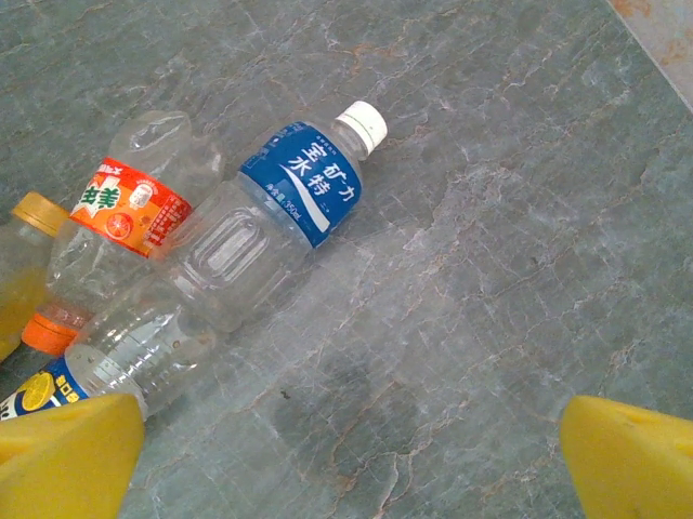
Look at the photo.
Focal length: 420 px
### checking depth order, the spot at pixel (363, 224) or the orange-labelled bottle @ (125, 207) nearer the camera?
the orange-labelled bottle @ (125, 207)

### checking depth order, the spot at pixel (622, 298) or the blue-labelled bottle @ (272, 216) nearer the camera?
the blue-labelled bottle @ (272, 216)

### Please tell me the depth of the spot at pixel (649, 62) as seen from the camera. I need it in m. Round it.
about 0.33 m

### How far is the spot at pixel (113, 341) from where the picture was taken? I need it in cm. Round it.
about 22 cm

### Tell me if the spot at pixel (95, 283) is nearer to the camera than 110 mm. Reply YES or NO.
NO

